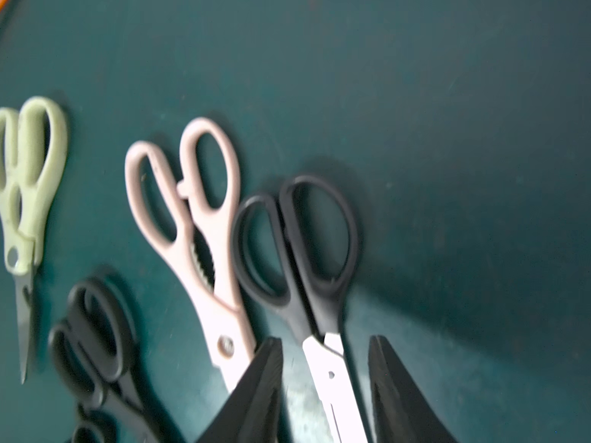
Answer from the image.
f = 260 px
Advance the TCP 0.02m along its approach direction: would it remain short of the black-handled scissors located at (103,354)? (yes/no)
Yes.
left or right to line up w/ the black-handled scissors located at (103,354)?
Left.
